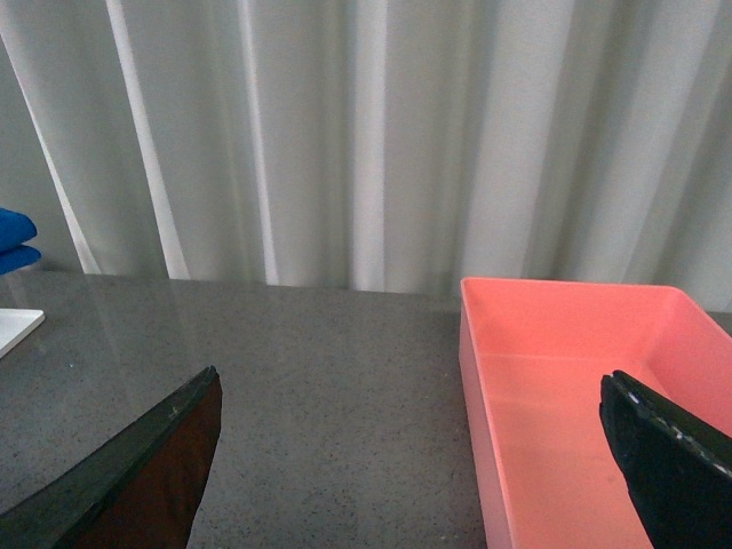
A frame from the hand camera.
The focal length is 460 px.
which nearer the spot at (x=639, y=510) or the spot at (x=24, y=41):
The spot at (x=639, y=510).
the spot at (x=609, y=60) z distance from camera:
529 mm.
the spot at (x=198, y=161) distance to camera:
630 mm.
the spot at (x=20, y=456) camera distance:
422 mm.
direct distance the spot at (x=24, y=41)–the spot at (x=609, y=60):
701 mm.
depth to the spot at (x=29, y=178):
662 mm.
the spot at (x=204, y=459) z distance from camera:
92 mm.
3D dist the spot at (x=29, y=178) to the spot at (x=639, y=510):
817 mm.
